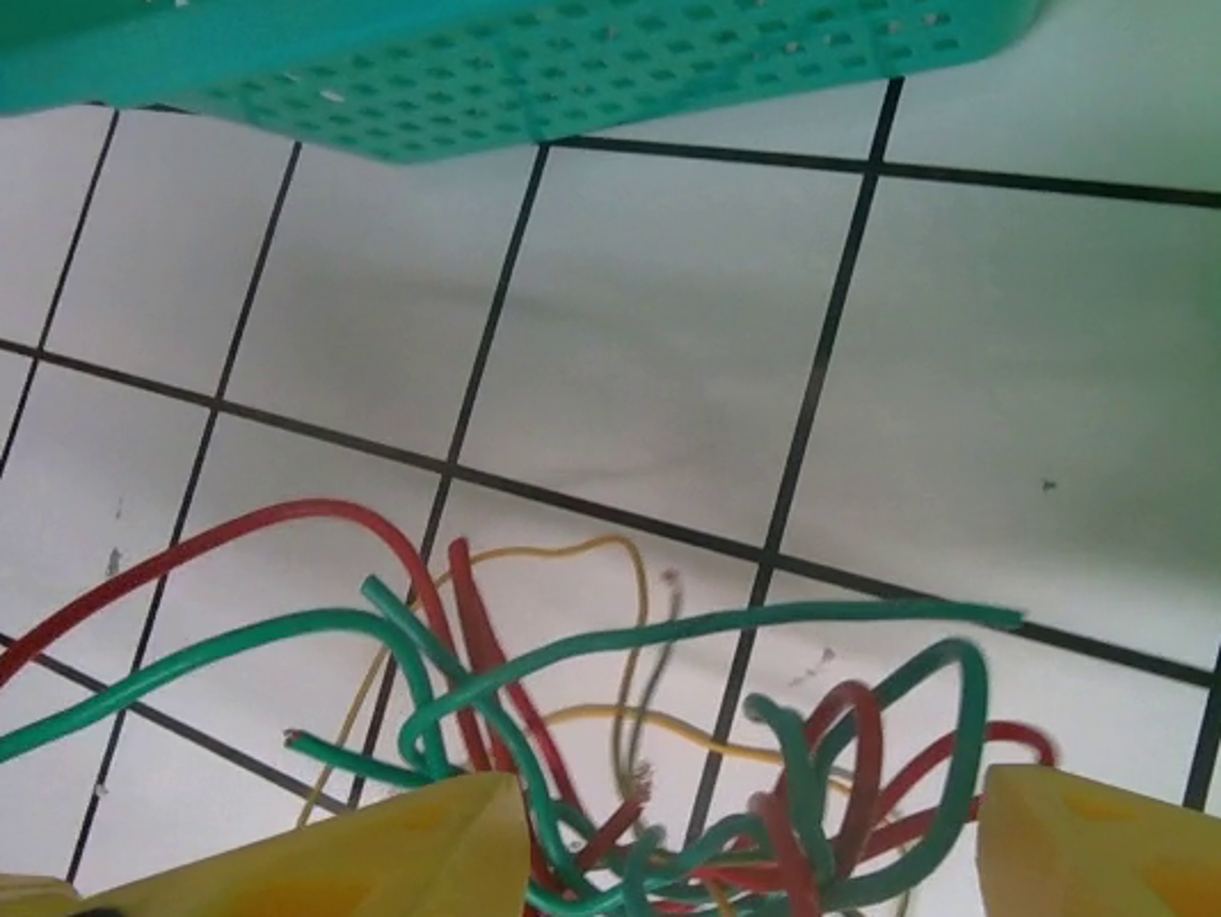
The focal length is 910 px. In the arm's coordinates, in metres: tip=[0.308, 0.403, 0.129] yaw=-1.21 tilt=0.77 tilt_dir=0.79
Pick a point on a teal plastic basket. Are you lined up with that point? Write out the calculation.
Teal plastic basket: at (378, 40)
Where the gripper would land if it went straight down: (943, 746)
Error right in the image ~ -0.068 m
Error up in the image ~ 0.120 m
Image right, in the arm's axes = (cos(yaw), sin(yaw)) = (cos(-1.21), sin(-1.21)) = (0.353, -0.936)
Image up, in the arm's axes = (-sin(yaw), cos(yaw)) = (0.936, 0.353)
Move = error right * image right + error up * image up = -0.068 * (0.353, -0.936) + 0.120 * (0.936, 0.353) = (0.088, 0.106) m
New position = tip + move = (0.308, 0.403) + (0.088, 0.106) = (0.396, 0.509) m
Distance to move = sqrt(0.088**2 + 0.106**2) = 0.138 m
Lined up (within 0.02 m)? 0.138 >= 0.02, so no
